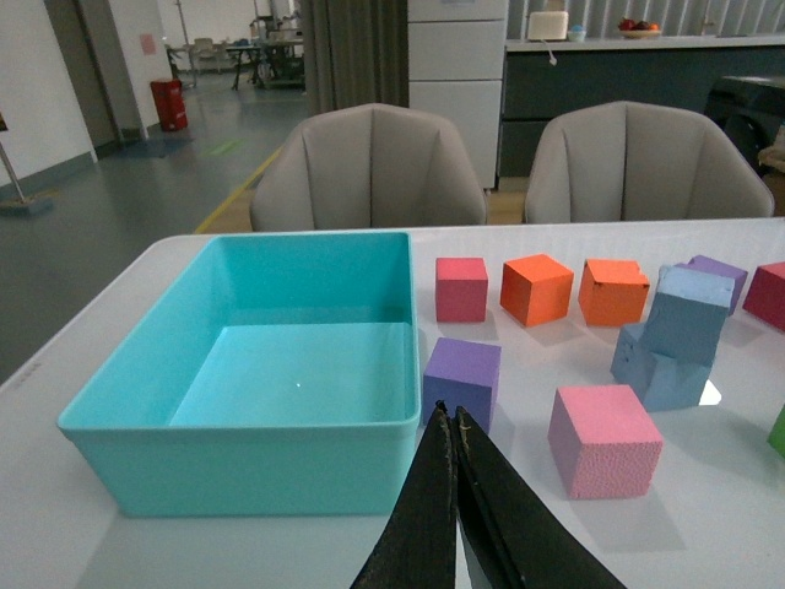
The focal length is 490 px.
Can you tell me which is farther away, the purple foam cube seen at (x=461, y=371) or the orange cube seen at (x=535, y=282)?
The orange cube.
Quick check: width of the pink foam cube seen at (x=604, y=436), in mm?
About 87 millimetres.
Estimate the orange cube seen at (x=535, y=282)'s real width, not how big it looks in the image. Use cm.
About 7.7 centimetres.
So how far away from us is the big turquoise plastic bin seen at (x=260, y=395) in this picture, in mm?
About 483 millimetres.
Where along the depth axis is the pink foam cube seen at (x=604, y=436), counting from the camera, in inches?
About 13.6 inches.
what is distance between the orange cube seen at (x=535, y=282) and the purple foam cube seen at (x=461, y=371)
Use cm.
About 18.8 centimetres.
